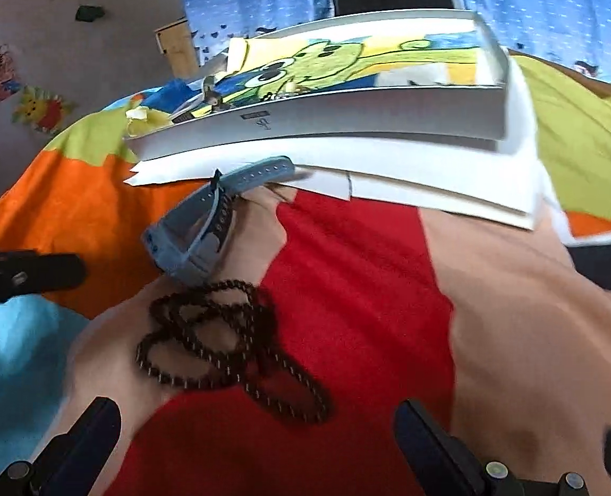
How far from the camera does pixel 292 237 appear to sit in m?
0.204

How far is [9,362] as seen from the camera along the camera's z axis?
145mm

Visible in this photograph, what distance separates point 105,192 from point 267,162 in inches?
6.85

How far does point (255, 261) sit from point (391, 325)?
0.093 meters

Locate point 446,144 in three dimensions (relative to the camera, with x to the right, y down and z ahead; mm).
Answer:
(90, -68, 188)

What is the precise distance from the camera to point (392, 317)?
0.505 ft

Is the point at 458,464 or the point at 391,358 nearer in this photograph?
the point at 458,464

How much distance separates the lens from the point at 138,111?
31.3 cm

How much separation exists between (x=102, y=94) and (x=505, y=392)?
7.899 ft

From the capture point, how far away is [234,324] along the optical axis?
16.8cm

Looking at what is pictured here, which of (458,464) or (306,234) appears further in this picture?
(306,234)

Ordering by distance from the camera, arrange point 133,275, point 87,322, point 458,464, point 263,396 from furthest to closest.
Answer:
point 133,275, point 87,322, point 263,396, point 458,464

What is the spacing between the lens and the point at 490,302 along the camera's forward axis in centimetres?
14.5

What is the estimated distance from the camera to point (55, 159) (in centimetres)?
38.4

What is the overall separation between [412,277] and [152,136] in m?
0.253

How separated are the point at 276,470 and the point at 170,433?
44 mm

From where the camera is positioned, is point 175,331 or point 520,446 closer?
point 520,446

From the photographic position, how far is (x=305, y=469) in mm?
102

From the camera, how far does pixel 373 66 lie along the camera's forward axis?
10.78 inches

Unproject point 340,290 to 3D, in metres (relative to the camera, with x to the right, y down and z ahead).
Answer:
(0.019, 0.022, 0.172)

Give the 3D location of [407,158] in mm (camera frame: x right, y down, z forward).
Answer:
(65, -58, 194)

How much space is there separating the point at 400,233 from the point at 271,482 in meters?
0.149

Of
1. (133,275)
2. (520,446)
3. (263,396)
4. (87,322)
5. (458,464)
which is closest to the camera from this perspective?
(458,464)
